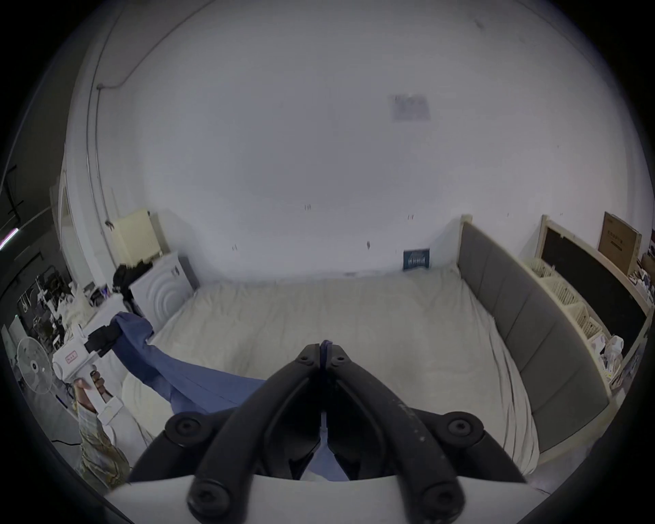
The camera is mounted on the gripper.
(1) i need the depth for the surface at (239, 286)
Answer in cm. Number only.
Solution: 134.5
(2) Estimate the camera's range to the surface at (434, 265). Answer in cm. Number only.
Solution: 118.8
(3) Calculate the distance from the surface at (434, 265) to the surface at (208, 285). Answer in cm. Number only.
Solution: 174.7
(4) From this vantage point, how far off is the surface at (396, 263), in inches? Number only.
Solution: 48.5
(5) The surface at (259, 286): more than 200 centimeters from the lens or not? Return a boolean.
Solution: false
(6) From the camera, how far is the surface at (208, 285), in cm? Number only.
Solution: 142.2
